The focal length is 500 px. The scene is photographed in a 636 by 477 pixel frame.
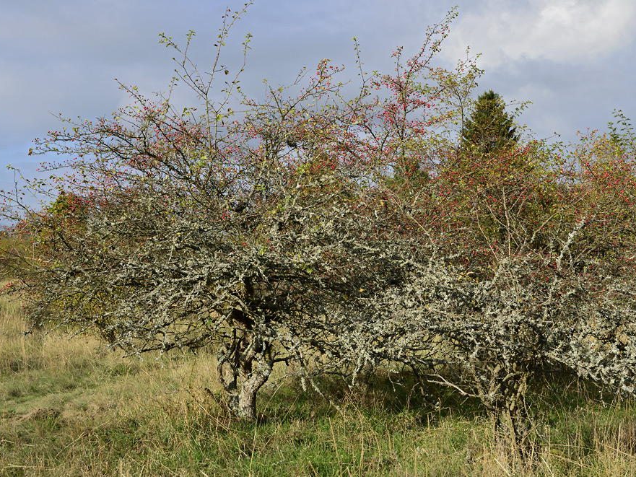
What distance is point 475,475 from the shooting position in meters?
3.42

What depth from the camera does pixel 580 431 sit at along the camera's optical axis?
161 inches

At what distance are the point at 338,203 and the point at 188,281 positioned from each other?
76.7 inches

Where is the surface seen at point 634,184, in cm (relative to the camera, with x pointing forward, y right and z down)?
(839, 517, -89)

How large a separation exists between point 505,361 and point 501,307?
0.44m

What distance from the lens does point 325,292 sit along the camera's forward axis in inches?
167

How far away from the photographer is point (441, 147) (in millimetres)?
11376

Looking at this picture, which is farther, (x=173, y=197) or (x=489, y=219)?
(x=489, y=219)

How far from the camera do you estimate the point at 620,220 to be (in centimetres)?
721

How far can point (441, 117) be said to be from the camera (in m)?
11.1

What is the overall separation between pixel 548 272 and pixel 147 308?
4183mm

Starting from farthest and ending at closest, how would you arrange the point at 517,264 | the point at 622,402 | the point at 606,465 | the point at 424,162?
the point at 424,162, the point at 622,402, the point at 517,264, the point at 606,465

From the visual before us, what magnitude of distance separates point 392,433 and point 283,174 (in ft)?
8.08

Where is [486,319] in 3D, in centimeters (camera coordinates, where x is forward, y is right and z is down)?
(341, 113, 54)

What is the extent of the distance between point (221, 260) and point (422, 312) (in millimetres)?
1607

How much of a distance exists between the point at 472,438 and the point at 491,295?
125 centimetres

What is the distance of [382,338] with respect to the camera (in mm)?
3791

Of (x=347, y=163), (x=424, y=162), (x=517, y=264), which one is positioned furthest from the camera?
(x=424, y=162)

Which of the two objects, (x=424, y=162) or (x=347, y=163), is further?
(x=424, y=162)

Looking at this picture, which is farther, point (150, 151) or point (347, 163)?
point (347, 163)

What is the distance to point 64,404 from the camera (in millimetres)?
5728

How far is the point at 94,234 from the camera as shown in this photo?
4.42 m

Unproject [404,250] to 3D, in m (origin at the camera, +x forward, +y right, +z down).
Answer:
(4.34, 0.74, 0.10)
